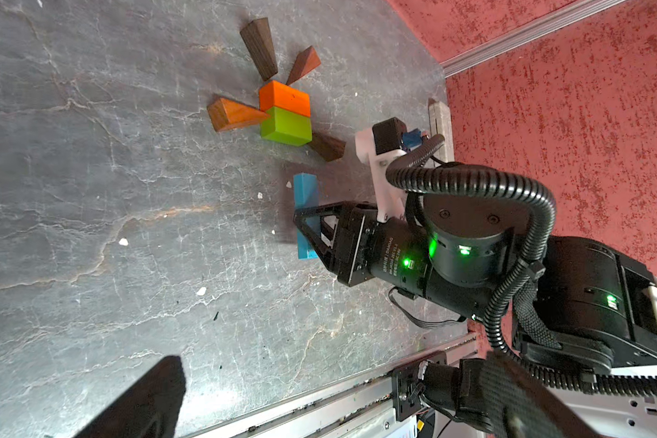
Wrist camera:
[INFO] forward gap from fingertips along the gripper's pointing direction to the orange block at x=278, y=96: 31.7 cm
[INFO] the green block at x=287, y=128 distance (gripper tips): 30.9 cm
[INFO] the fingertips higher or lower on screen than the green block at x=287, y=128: lower
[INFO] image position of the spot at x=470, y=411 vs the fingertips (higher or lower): lower
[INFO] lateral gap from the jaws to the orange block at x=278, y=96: 6.7 cm left
